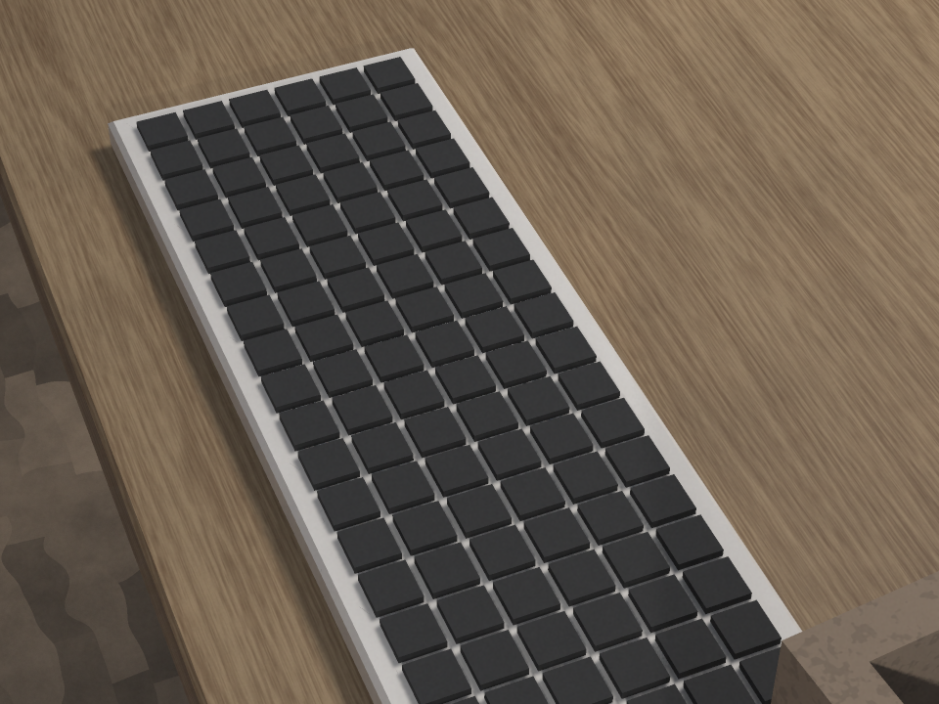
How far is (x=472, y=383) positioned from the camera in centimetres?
72.0

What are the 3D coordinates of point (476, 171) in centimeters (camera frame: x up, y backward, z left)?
(6.9, -80.6, -0.3)

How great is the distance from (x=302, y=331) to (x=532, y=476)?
0.105 m

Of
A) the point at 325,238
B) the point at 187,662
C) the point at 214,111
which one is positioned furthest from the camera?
the point at 214,111

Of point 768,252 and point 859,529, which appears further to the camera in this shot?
point 768,252

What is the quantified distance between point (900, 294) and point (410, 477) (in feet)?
0.686

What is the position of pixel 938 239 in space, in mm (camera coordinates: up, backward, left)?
(43, -800, -179)

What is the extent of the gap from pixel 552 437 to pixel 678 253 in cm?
12.4

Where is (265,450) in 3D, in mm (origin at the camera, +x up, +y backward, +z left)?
(-33, -703, 68)

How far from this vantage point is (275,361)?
0.727 m

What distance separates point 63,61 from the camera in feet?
2.880

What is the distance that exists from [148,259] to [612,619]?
0.248 m

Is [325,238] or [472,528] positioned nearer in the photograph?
[472,528]

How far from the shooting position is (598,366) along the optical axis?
726 mm

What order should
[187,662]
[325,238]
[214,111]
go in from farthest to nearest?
[214,111] → [325,238] → [187,662]

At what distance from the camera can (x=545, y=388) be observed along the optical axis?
0.718 meters

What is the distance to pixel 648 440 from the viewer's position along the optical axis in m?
0.701

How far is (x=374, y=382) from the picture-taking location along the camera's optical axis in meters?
0.724

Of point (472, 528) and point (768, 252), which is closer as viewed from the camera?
point (472, 528)

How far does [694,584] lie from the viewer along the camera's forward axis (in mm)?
657

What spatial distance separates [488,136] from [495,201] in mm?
63

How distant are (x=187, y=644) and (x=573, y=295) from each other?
19.4 cm

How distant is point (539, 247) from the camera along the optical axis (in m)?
0.774
